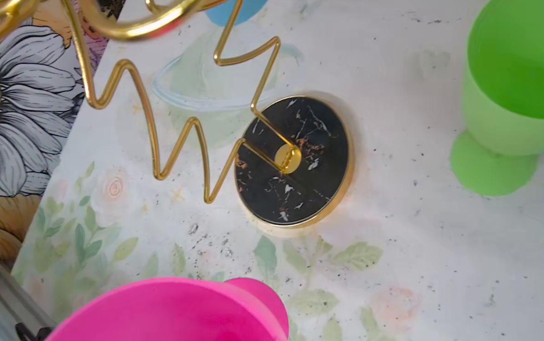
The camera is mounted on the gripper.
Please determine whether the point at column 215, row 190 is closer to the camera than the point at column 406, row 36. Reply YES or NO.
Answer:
NO
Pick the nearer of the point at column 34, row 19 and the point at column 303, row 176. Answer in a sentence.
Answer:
The point at column 303, row 176 is in front.
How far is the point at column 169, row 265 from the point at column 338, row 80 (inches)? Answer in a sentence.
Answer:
They're about 13.1in apart.
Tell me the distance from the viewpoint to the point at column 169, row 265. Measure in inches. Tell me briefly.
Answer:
Roughly 17.5in from the viewpoint.
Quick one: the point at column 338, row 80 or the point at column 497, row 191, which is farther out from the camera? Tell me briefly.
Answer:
Farther: the point at column 338, row 80
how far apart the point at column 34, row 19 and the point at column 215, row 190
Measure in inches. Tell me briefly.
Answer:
roughly 18.2in
